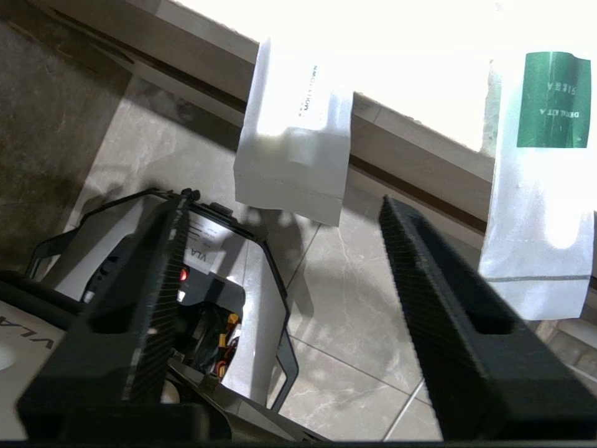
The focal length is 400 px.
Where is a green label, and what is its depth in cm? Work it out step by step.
Position in the image: (557, 75)
Opposite edges: (552, 147), (556, 52)
Span in pixels = √((556 - 552)² + (147 - 52)²) = 95 px
Real span ≈ 2.9 cm
Distance from the camera = focal length · real span / span in pixels = 400 · 2.9 / 95 = 12.2 cm
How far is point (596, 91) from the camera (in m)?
0.135
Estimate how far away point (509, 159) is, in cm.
12.9
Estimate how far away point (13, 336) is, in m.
0.188
